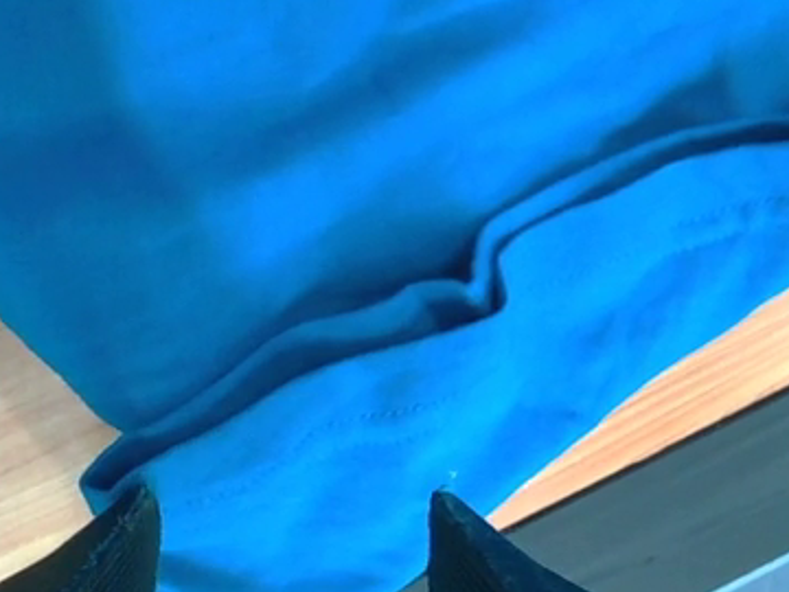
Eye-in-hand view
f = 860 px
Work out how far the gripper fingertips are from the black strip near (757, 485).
23.0 cm
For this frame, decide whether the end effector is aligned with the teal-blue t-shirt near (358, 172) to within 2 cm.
no
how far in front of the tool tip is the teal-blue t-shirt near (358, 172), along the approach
4.4 cm
